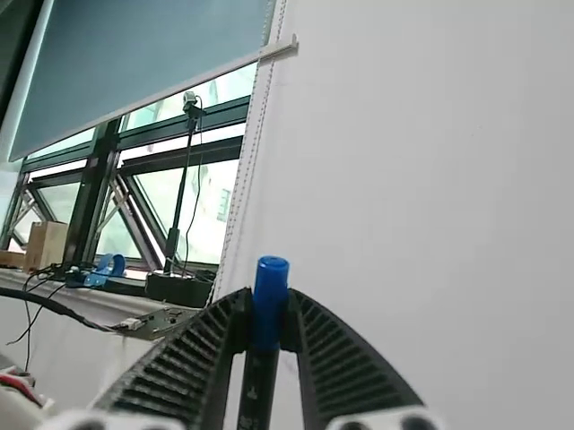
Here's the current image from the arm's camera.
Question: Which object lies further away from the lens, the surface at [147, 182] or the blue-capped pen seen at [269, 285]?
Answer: The surface at [147, 182]

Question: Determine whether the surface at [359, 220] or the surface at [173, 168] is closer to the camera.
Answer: The surface at [359, 220]

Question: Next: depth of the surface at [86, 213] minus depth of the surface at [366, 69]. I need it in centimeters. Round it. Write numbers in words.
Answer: Seventy-five centimetres

